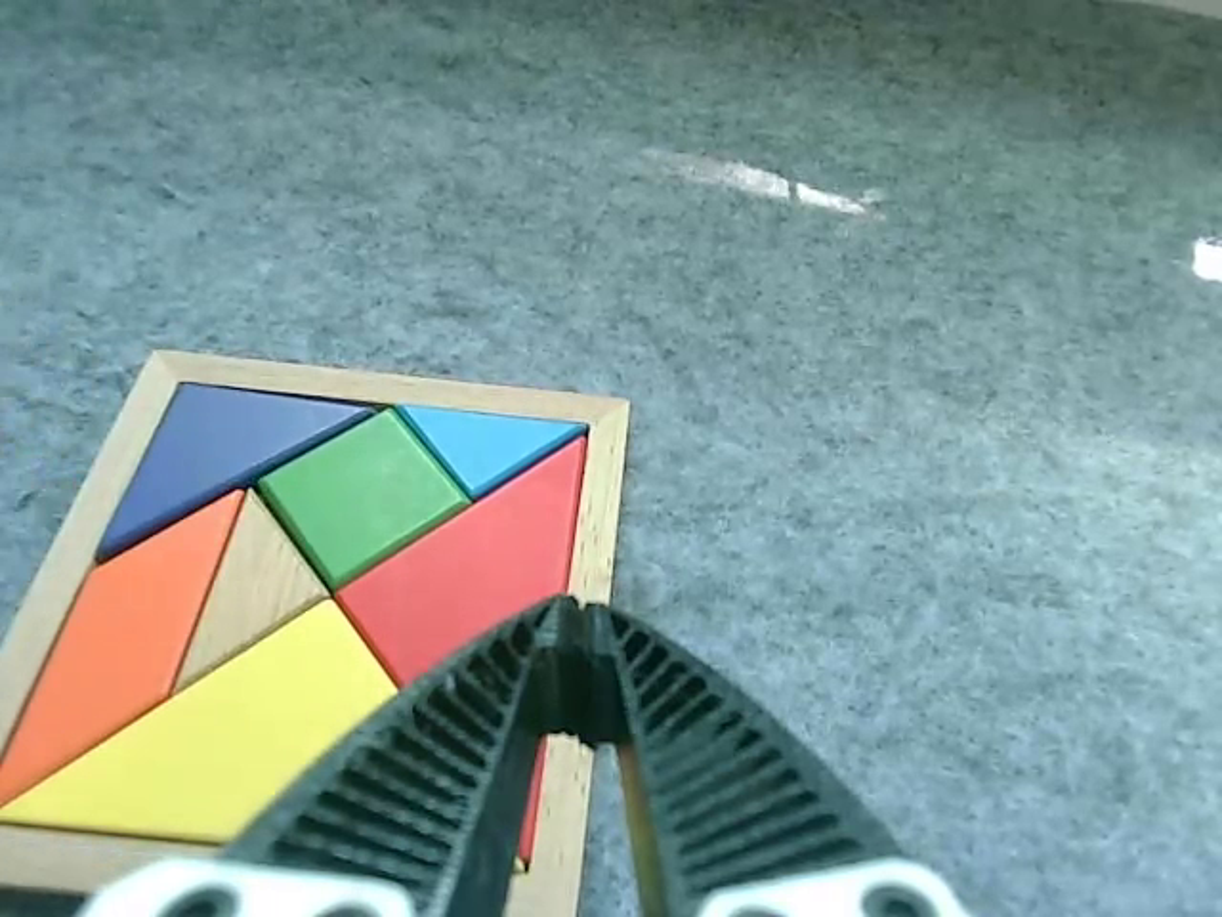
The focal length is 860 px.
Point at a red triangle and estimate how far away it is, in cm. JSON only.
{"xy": [480, 562], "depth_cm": 18.8}
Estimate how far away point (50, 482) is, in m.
0.203
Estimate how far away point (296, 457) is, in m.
0.201
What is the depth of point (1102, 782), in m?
0.178
